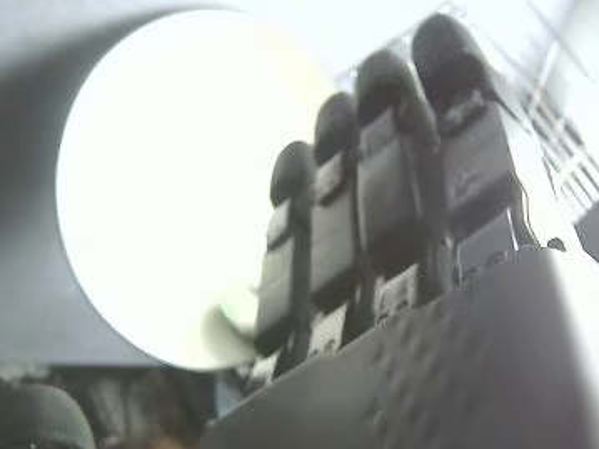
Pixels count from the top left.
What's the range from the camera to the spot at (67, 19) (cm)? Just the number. 23.5
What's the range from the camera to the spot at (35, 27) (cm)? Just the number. 23.1
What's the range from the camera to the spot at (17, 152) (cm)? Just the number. 28.3
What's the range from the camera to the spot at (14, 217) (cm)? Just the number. 32.6
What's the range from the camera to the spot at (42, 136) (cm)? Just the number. 28.3
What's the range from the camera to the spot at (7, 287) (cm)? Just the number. 38.6
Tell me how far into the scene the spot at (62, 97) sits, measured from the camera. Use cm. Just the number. 27.0
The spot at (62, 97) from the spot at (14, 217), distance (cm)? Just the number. 9.6
